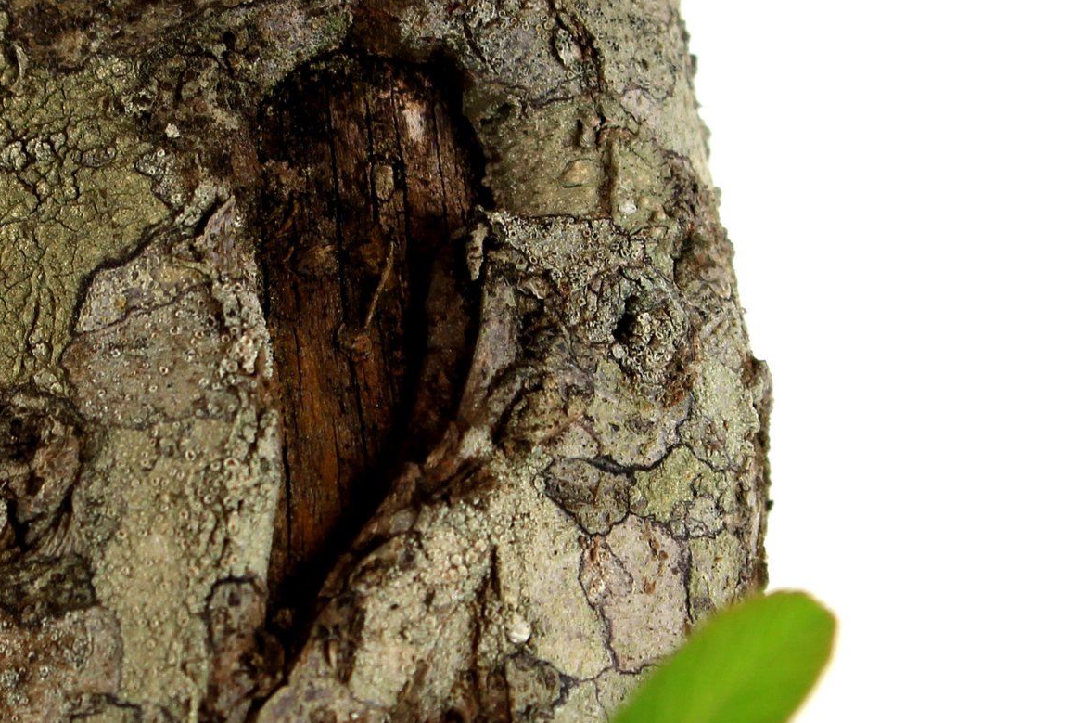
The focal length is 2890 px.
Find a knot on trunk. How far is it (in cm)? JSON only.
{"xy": [19, 506], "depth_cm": 23.8}
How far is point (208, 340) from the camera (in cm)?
24.4
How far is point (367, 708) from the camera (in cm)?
22.8
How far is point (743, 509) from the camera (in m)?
0.25
